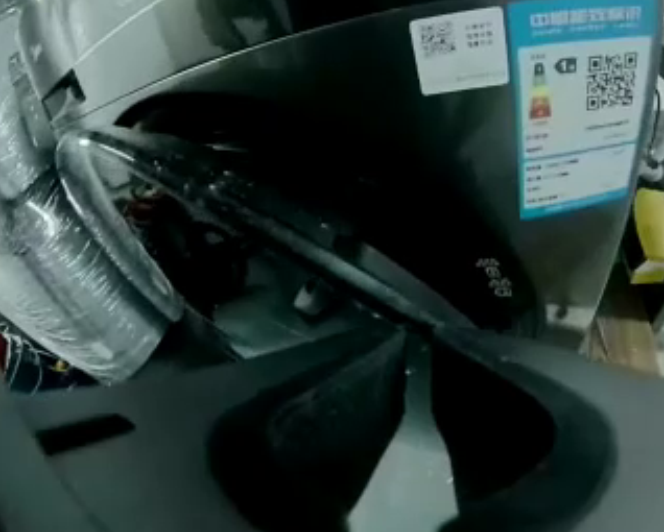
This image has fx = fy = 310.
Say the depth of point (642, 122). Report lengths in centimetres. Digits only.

8.7

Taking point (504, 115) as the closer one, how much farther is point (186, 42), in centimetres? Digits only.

3.4

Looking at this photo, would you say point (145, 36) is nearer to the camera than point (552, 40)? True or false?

False

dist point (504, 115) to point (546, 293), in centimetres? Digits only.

14.7

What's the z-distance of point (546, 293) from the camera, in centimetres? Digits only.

19.6

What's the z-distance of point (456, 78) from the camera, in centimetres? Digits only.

10.5

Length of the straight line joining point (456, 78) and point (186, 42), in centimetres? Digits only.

14.6

